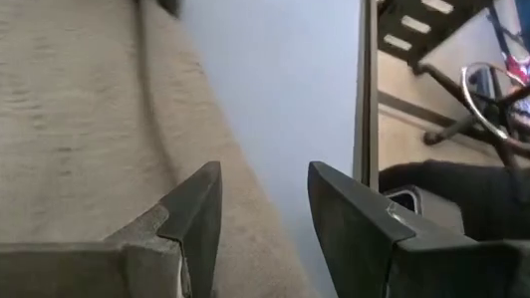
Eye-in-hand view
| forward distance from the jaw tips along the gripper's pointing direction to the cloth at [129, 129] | 6.0 centimeters. |
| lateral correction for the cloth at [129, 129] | Left. |
